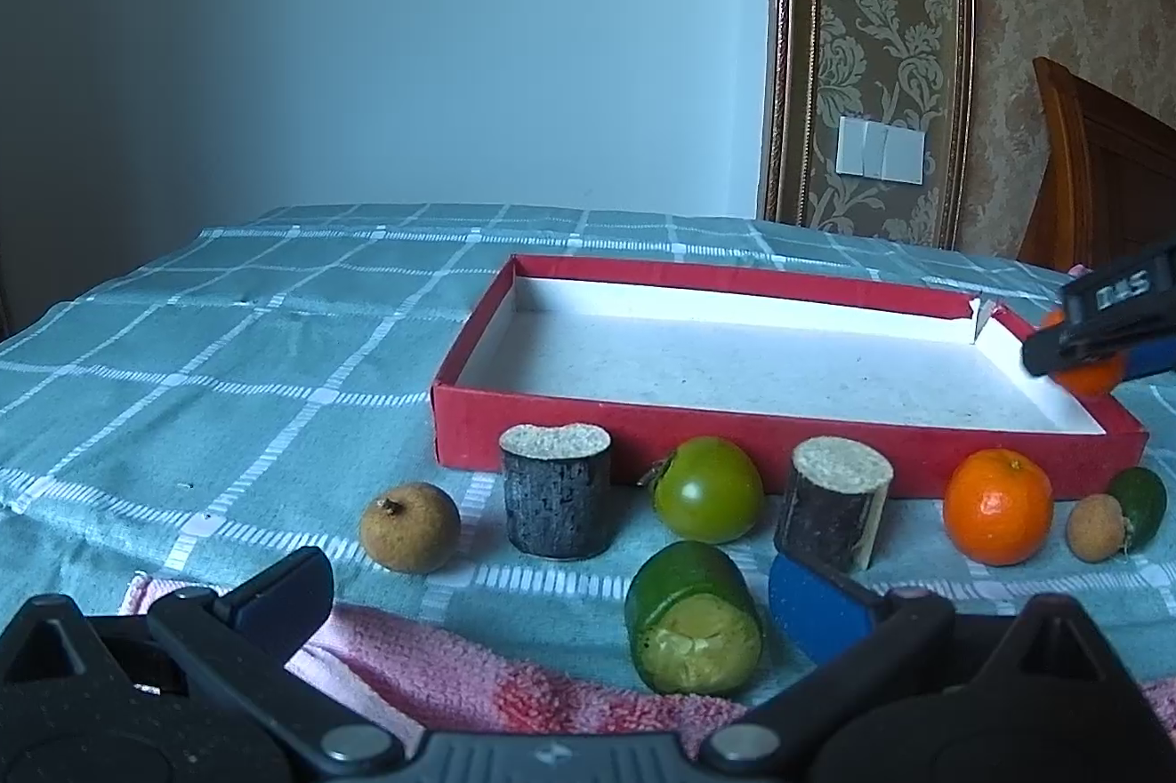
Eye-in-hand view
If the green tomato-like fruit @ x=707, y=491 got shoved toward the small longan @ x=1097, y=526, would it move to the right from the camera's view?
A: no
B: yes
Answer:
B
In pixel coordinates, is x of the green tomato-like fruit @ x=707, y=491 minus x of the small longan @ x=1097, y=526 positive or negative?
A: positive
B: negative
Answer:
B
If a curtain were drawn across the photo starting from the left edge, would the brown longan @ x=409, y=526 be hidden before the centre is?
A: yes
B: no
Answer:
A
